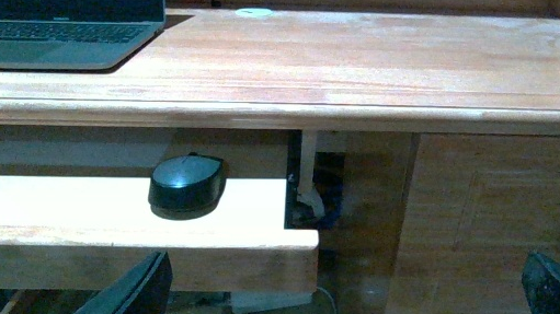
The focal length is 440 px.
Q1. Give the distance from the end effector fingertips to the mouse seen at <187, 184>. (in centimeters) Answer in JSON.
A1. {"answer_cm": 27.7}

